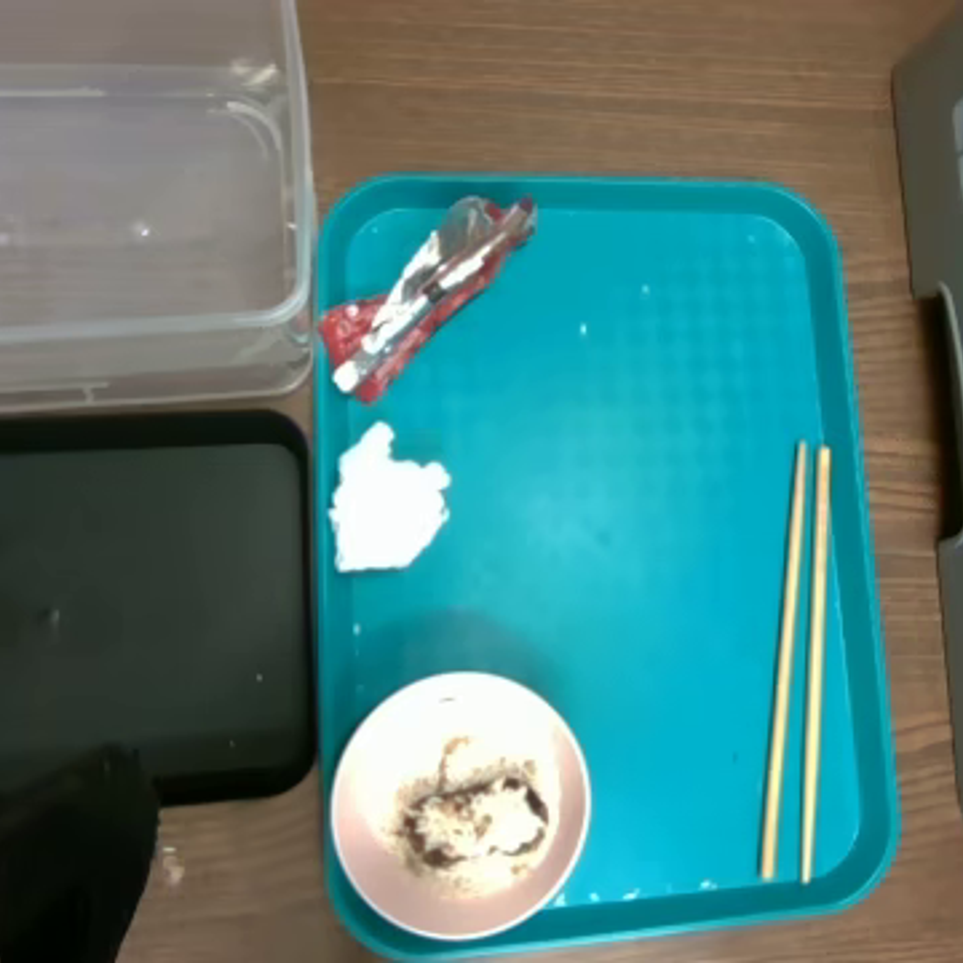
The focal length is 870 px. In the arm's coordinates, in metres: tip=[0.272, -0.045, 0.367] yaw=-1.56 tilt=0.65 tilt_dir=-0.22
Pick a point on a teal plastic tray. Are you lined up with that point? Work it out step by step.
Teal plastic tray: pixel (619, 389)
Spot straight below the gripper: (447, 673)
Gap right in the picture ~ 0.093 m
Gap up in the picture ~ 0.158 m
Picture right, in the arm's axes = (cos(yaw), sin(yaw)) = (cos(-1.56), sin(-1.56)) = (0.011, -1.000)
Picture up, in the arm's axes = (-sin(yaw), cos(yaw)) = (1.000, 0.011)
Move = gap right * picture right + gap up * picture up = 0.093 * (0.011, -1.000) + 0.158 * (1.000, 0.011) = (0.159, -0.091) m
New position = tip + move = (0.272, -0.045) + (0.159, -0.091) = (0.431, -0.136) m
Distance to move = sqrt(0.159**2 + (-0.091)**2) = 0.183 m
Lined up (within 0.02 m)? 0.183 >= 0.02, so no
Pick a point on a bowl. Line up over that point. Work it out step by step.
Bowl: pixel (472, 707)
Spot straight below the gripper: (447, 673)
Gap right in the picture ~ 0.013 m
Gap up in the picture ~ -0.017 m
Picture right, in the arm's axes = (cos(yaw), sin(yaw)) = (cos(-1.56), sin(-1.56)) = (0.011, -1.000)
Picture up, in the arm's axes = (-sin(yaw), cos(yaw)) = (1.000, 0.011)
Move = gap right * picture right + gap up * picture up = 0.013 * (0.011, -1.000) + (-0.017) * (1.000, 0.011) = (-0.017, -0.013) m
New position = tip + move = (0.272, -0.045) + (-0.017, -0.013) = (0.255, -0.058) m
Distance to move = sqrt((-0.017)**2 + (-0.013)**2) = 0.021 m
Lined up to begin with (within 0.02 m)? 0.021 >= 0.02, so no
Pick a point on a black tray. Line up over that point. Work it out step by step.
Black tray: pixel (14, 587)
Spot straight below the gripper: (447, 673)
Gap right in the picture ~ -0.215 m
Gap up in the picture ~ 0.038 m
Picture right, in the arm's axes = (cos(yaw), sin(yaw)) = (cos(-1.56), sin(-1.56)) = (0.011, -1.000)
Picture up, in the arm's axes = (-sin(yaw), cos(yaw)) = (1.000, 0.011)
Move = gap right * picture right + gap up * picture up = -0.215 * (0.011, -1.000) + 0.038 * (1.000, 0.011) = (0.036, 0.215) m
New position = tip + move = (0.272, -0.045) + (0.036, 0.215) = (0.308, 0.170) m
Distance to move = sqrt(0.036**2 + 0.215**2) = 0.218 m
Lined up to begin with (within 0.02 m)? 0.218 >= 0.02, so no
